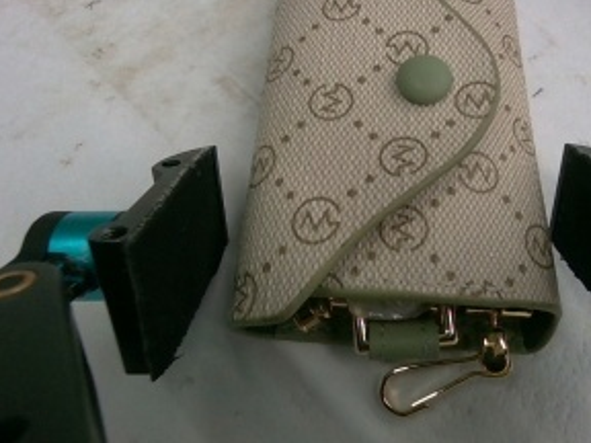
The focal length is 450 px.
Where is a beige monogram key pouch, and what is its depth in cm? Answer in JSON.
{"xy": [397, 263], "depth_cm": 7.4}
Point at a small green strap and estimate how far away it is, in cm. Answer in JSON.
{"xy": [403, 341], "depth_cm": 8.0}
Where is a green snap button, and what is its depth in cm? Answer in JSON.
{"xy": [423, 76], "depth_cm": 8.1}
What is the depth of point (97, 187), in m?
0.10
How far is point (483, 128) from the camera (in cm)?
7.9
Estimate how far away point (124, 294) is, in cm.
6.3
